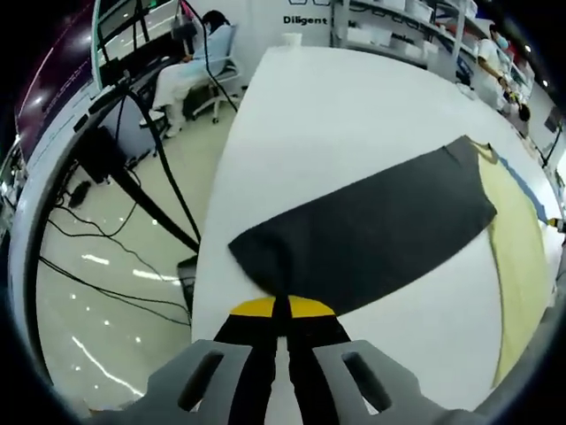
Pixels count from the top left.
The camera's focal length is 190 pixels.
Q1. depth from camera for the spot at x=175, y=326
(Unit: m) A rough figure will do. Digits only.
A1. 0.74

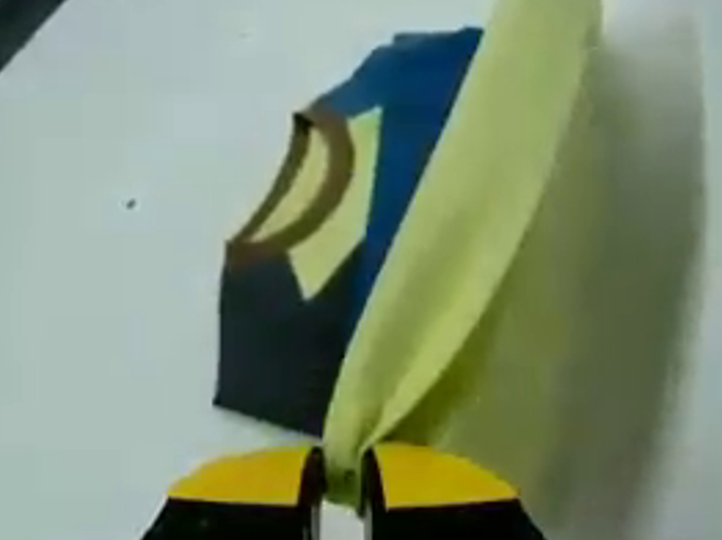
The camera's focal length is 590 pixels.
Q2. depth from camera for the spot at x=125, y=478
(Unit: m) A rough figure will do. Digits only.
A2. 0.34

